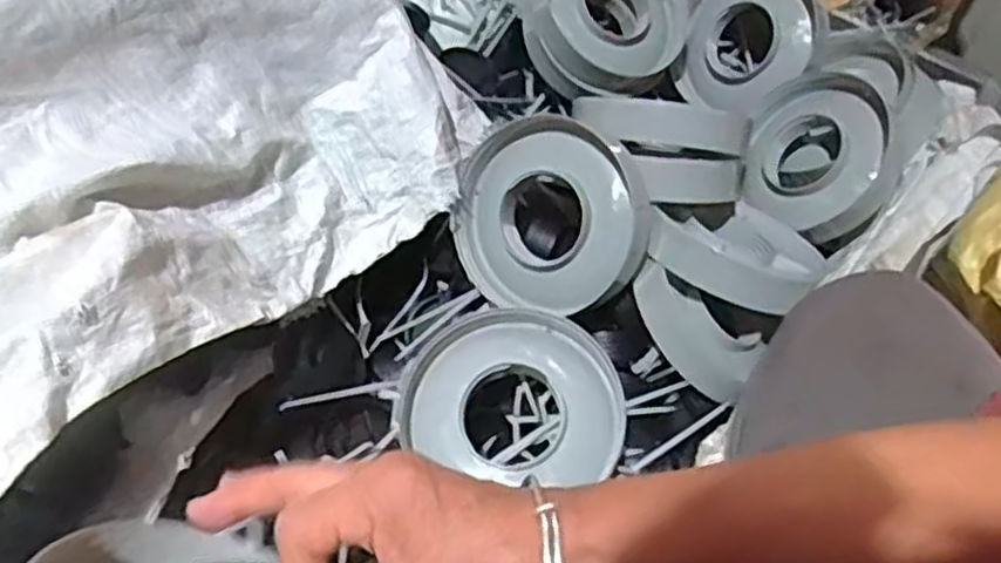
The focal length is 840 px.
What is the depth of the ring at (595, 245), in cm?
65.5
